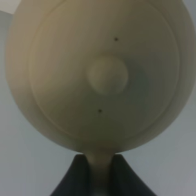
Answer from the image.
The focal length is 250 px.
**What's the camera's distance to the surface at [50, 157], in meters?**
0.295 meters

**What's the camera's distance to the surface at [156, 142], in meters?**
0.284 meters

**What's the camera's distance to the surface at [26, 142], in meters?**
0.298 meters

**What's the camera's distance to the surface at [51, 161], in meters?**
0.295 meters

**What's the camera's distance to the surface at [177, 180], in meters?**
0.286 meters

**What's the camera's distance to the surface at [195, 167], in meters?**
0.283 meters

